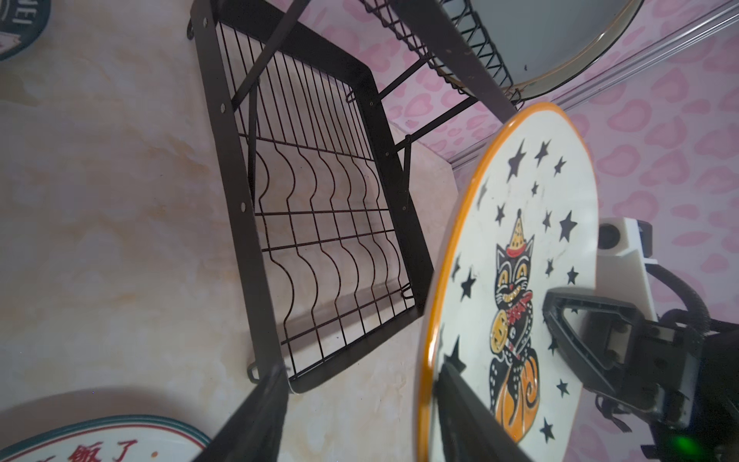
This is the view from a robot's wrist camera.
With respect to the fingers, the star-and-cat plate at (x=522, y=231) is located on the right.
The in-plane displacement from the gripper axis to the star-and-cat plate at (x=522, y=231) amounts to 3.6 in right and 0.9 in up.
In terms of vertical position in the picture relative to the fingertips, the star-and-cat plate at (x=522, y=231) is further up.
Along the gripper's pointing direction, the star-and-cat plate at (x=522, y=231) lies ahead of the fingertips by 2.6 in.
